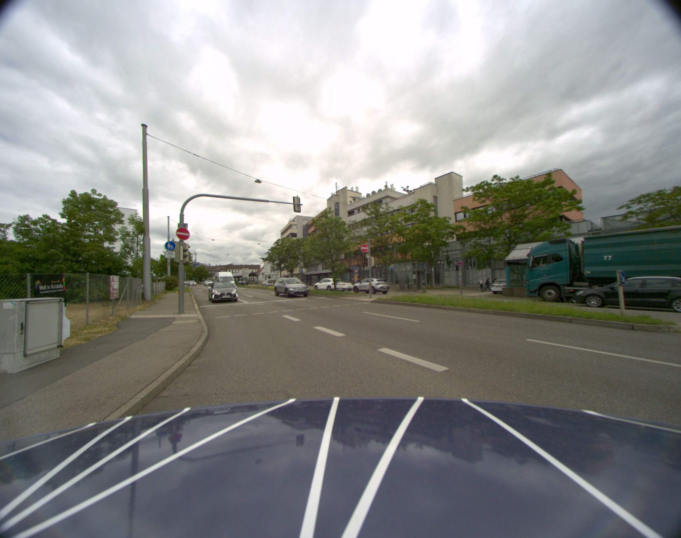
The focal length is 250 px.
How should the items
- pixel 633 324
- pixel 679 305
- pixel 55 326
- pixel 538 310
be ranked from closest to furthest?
pixel 55 326, pixel 633 324, pixel 538 310, pixel 679 305

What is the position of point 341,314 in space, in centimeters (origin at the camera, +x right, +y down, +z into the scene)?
(6, 199, 1081)

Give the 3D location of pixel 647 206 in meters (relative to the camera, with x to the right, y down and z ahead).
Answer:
(25.77, -5.23, 21.24)

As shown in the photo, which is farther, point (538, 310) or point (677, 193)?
point (677, 193)

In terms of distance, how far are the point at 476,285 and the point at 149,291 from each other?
128 ft

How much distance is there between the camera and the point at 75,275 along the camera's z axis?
13.2m

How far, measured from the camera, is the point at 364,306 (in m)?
13.6

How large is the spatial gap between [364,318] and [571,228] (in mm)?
33904

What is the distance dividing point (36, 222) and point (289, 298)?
15290 mm

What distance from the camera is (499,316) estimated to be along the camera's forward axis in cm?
887

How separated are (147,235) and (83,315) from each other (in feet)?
35.5

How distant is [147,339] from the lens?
643 cm

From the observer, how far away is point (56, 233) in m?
12.8

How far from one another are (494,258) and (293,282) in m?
26.1

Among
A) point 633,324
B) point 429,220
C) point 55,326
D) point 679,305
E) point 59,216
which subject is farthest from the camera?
point 429,220

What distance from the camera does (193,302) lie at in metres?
18.5

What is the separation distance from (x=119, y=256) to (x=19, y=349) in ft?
45.4

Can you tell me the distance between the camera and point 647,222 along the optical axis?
75.1ft

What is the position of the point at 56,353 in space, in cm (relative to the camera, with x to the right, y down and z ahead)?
(-521, 155, 449)

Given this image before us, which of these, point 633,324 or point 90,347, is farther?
point 633,324

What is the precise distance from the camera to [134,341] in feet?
20.4

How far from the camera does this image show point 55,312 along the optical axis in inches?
178

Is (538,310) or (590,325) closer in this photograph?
(590,325)
